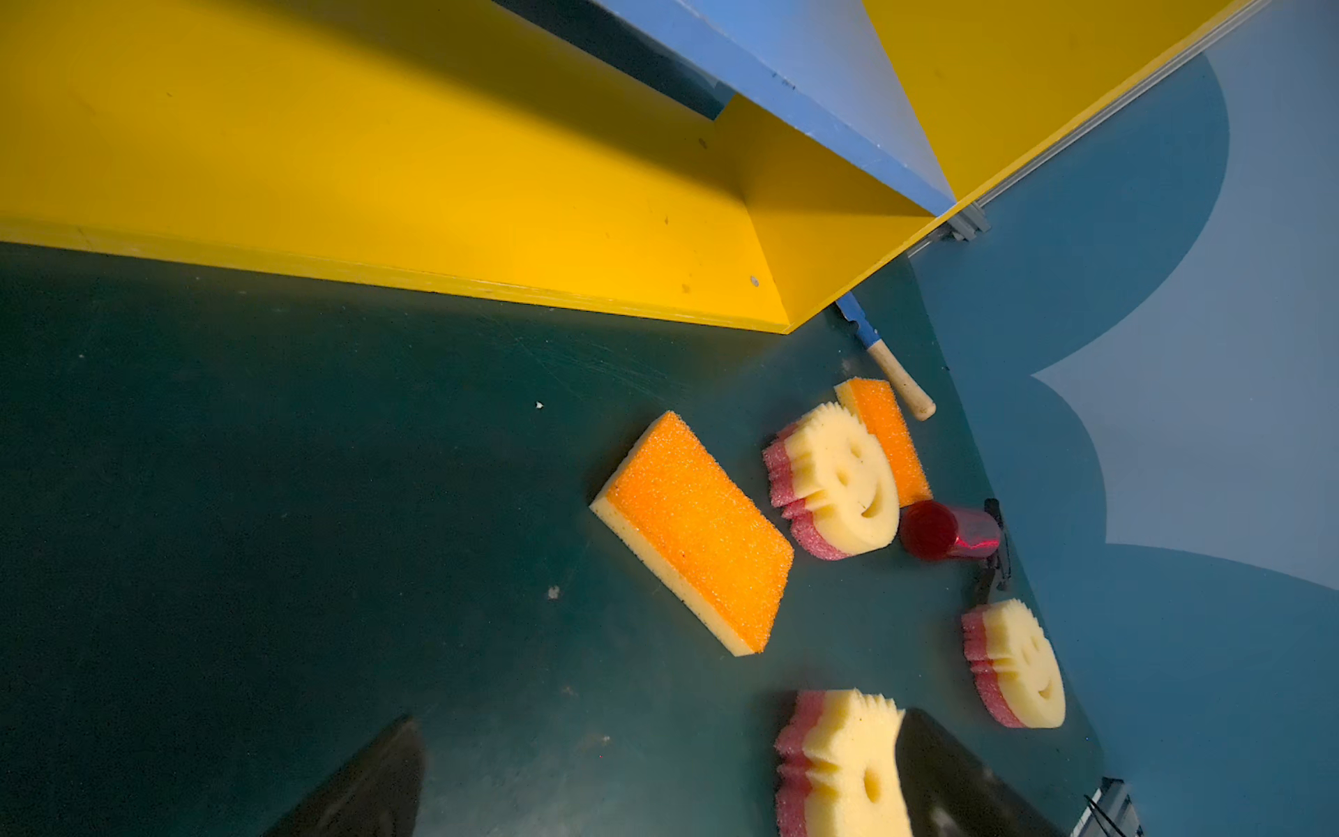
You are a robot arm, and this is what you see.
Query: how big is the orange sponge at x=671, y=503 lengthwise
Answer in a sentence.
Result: Measured along its longest side, the orange sponge at x=671, y=503 is about 11.7 centimetres.
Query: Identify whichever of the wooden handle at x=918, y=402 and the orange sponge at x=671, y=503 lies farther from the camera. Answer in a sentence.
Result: Between the wooden handle at x=918, y=402 and the orange sponge at x=671, y=503, the greater distance from the camera belongs to the wooden handle.
